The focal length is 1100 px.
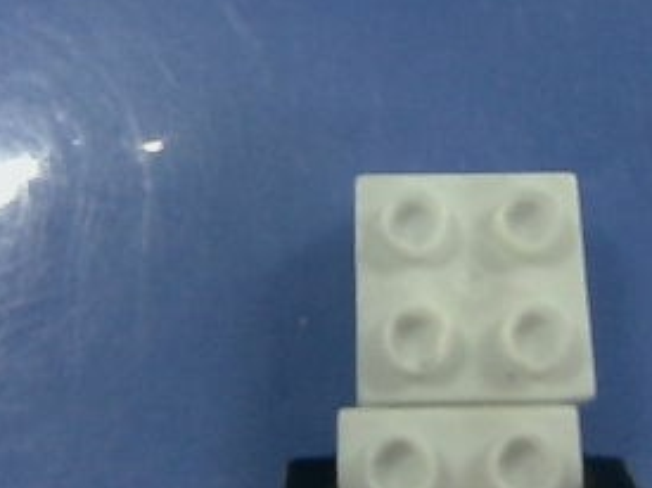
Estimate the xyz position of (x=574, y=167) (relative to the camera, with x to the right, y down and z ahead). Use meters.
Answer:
(0.041, -0.013, 0.178)

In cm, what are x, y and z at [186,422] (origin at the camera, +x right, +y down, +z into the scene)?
(-2.1, 2.6, 16.9)

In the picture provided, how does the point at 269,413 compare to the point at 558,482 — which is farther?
the point at 269,413

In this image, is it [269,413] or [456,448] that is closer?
[456,448]

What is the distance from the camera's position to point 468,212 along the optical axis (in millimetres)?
155

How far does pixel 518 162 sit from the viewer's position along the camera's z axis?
0.587 ft

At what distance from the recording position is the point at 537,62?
0.184 metres

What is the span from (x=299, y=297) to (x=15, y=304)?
0.144 feet

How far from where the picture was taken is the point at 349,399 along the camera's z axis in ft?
0.555

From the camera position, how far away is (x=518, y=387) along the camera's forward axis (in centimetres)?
14.9

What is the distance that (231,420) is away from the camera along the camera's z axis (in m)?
0.169

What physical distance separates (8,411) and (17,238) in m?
0.027

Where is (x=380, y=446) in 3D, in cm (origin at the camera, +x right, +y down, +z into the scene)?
(0.7, 2.6, 14.8)

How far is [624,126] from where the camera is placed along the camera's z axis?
0.180m

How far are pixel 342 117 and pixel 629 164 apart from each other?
4.8cm

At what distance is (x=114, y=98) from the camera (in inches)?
7.23

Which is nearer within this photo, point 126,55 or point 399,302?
point 399,302

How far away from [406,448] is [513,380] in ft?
0.055

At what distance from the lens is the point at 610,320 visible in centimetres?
17.2

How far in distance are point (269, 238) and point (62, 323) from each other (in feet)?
0.112

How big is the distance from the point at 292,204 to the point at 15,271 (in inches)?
1.75
